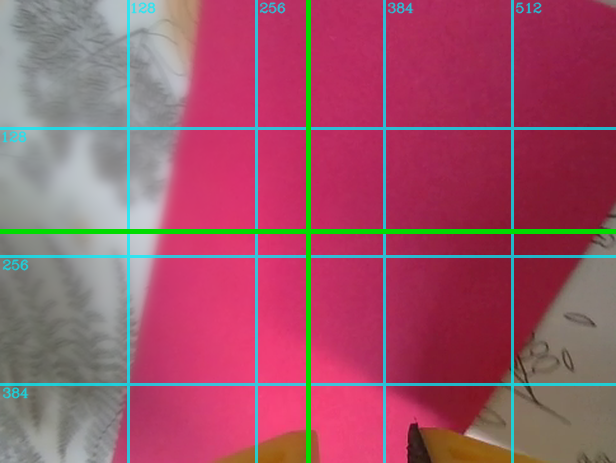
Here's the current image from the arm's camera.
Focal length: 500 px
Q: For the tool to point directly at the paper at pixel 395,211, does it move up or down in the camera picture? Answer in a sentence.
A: Judging by the wrist camera, the tool tip reaches alignment with the paper at pixel 395,211 by moving up.
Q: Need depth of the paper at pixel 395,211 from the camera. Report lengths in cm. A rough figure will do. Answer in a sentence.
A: The distance from the camera to the paper at pixel 395,211 is 10cm.
